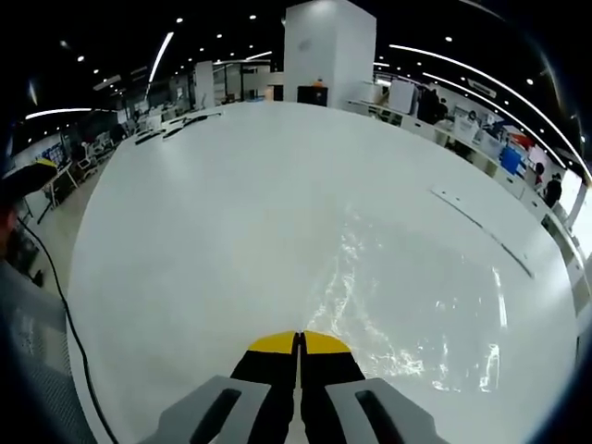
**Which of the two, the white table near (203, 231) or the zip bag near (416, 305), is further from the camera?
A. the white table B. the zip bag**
A

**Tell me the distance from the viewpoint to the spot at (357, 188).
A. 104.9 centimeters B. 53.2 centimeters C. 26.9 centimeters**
C

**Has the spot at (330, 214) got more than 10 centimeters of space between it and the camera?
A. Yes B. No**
A

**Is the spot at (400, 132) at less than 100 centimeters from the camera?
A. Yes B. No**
A

